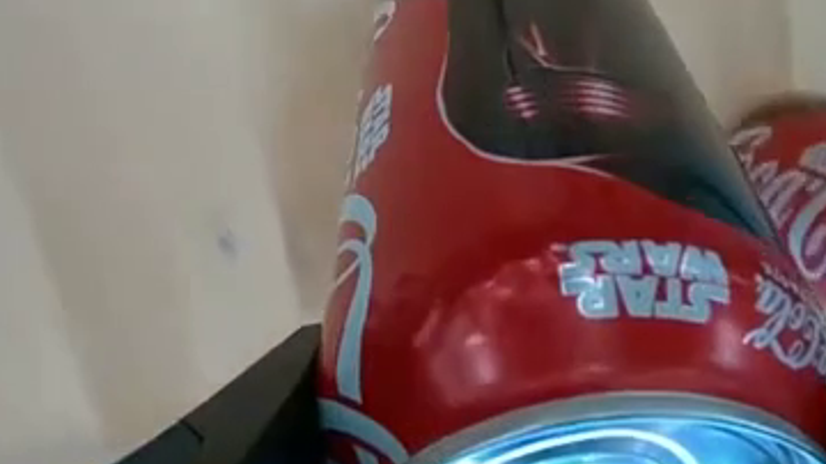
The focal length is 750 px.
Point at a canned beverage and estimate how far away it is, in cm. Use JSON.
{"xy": [579, 352], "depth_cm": 7.1}
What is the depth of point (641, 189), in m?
0.08
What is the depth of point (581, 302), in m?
0.07
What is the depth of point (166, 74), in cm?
27.6
